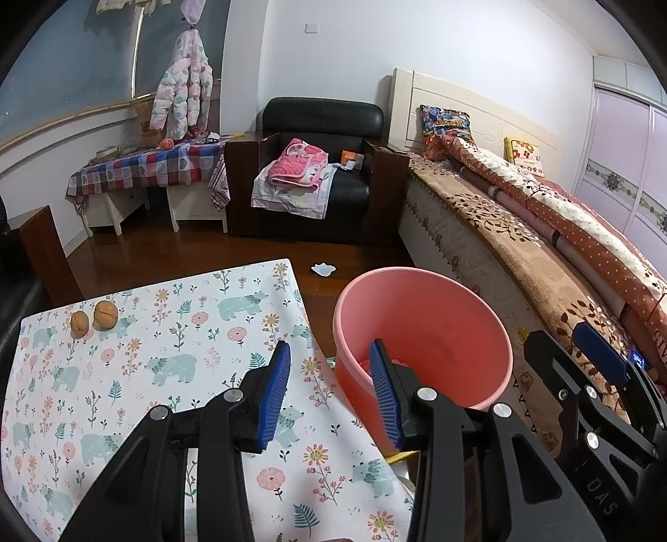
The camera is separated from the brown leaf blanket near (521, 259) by 0.500 meters.
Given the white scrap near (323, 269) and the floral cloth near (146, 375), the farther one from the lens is the white scrap.
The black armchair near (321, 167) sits 1.218 meters from the camera.
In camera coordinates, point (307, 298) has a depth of 1.056 meters.
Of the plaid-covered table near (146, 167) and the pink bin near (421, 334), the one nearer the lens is the pink bin.
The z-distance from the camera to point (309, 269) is 1.202 meters.
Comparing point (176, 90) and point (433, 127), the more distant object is point (433, 127).
